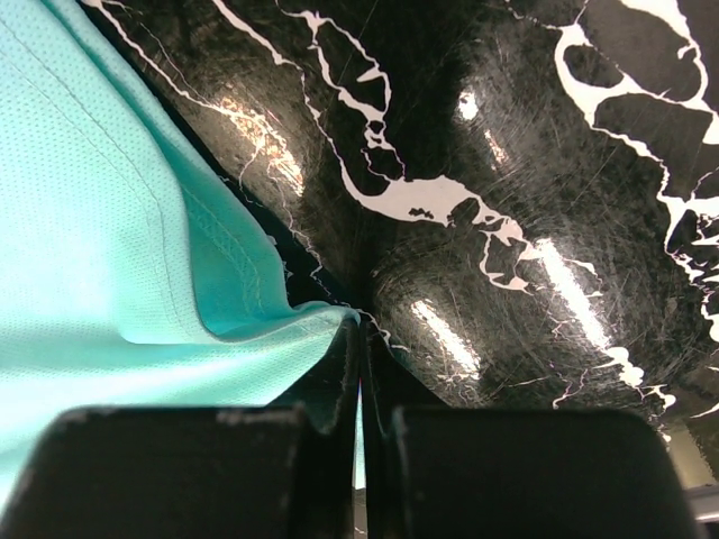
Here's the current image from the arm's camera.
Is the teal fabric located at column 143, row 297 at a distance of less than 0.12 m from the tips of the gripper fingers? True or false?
true
